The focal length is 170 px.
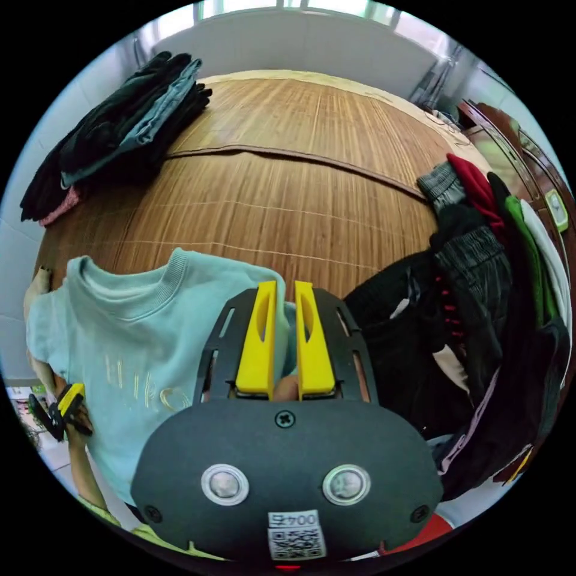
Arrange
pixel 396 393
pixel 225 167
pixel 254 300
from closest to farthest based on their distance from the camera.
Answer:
pixel 254 300
pixel 396 393
pixel 225 167

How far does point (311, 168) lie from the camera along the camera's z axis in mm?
205

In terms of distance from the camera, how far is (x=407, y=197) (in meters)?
0.211

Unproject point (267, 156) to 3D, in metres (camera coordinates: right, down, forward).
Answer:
(-0.033, -0.206, 0.205)

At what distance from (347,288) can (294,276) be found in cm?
6.0

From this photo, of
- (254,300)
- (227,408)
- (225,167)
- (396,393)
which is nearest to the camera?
(227,408)

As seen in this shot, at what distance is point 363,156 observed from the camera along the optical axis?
21.9 cm

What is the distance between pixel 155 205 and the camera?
0.607 feet

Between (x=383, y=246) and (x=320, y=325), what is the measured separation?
167mm

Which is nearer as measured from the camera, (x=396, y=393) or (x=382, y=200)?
(x=396, y=393)

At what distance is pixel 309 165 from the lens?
20.6 centimetres

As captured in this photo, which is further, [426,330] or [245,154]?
[245,154]

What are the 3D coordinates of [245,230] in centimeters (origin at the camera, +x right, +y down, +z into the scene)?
(-5.1, -7.3, 18.5)

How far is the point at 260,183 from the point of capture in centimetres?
19.6

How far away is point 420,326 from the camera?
15.8cm

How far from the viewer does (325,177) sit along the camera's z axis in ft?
0.668

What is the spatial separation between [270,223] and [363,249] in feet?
0.380

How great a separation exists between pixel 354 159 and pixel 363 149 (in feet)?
0.169

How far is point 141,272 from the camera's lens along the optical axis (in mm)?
170

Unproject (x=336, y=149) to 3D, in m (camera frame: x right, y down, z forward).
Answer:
(0.080, -0.241, 0.216)

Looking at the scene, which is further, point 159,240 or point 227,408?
point 159,240

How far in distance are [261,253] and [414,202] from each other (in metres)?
0.264

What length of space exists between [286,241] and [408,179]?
0.876 feet
